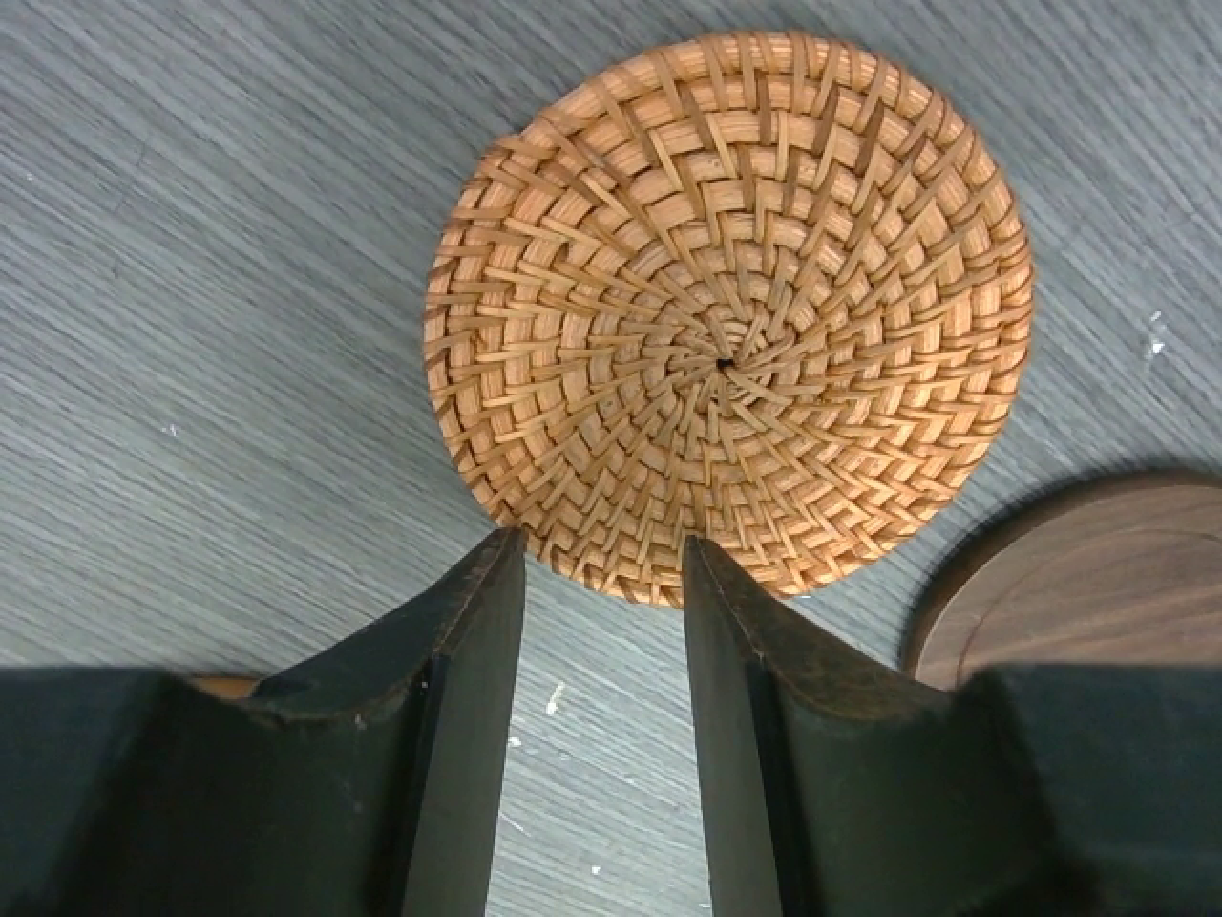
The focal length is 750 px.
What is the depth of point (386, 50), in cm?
11.2
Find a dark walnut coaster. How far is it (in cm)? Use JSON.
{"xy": [1104, 574], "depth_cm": 15.6}
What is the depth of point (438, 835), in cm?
7.7
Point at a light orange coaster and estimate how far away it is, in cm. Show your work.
Location: (728, 314)
Endpoints: (463, 473), (995, 169)
Apparent size = √((995 − 463)² + (473 − 169)²) = 613 px
Actual size ≈ 10.2 cm
Distance = focal length × actual size ÷ apparent size = 750 × 10.2 ÷ 613 = 12.5 cm
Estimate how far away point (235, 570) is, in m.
0.158
